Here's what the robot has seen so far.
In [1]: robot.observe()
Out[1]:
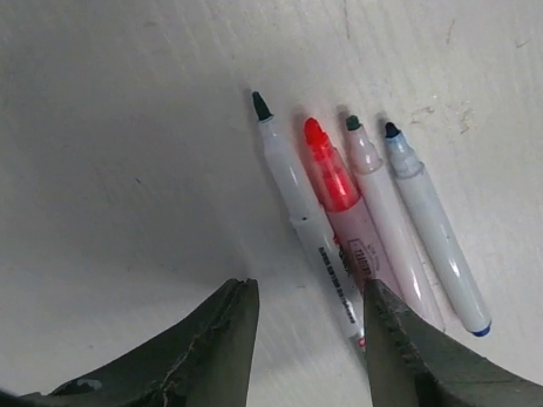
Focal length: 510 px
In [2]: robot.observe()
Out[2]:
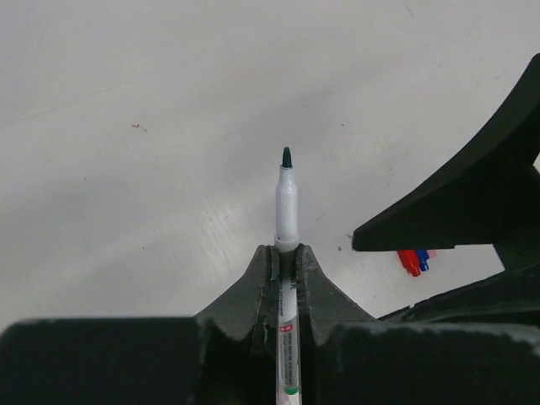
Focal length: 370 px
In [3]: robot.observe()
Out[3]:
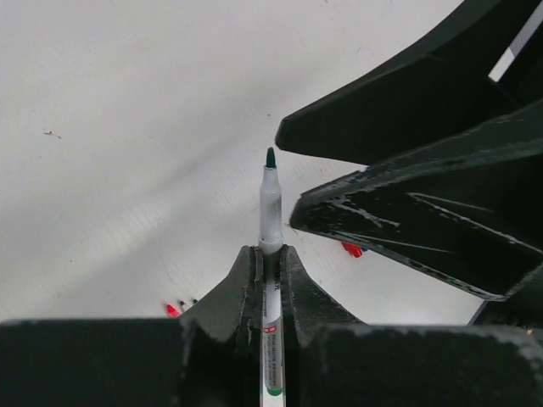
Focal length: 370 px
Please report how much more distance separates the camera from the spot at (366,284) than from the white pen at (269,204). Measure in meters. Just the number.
0.253

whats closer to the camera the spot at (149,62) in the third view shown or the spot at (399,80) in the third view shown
spot at (399,80) in the third view shown

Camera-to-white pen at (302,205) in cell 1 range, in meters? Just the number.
0.137

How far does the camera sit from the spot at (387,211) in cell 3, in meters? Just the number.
0.108

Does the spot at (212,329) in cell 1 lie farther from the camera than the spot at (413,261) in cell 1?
No

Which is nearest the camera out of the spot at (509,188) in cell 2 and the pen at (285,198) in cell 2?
pen at (285,198) in cell 2

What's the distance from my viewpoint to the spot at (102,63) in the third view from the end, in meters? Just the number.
0.115

